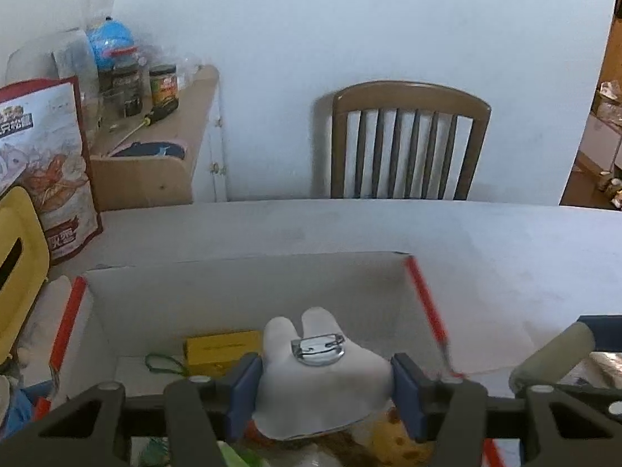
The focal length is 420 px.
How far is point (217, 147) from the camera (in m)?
0.992
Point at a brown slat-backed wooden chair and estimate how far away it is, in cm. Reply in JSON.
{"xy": [408, 140], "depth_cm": 114.8}
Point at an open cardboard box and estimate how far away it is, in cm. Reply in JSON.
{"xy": [247, 286], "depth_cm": 33.3}
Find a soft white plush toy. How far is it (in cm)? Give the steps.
Position in the image: (323, 374)
Opposite edges: (264, 369), (392, 386)
Apparent span = sqrt((392 - 264)^2 + (386 - 369)^2) = 129 px
Actual span ≈ 4.4 cm
Distance = focal length * actual span / apparent span = 420 * 4.4 / 129 = 14.3 cm
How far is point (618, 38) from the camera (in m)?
2.147
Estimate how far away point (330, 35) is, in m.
0.994
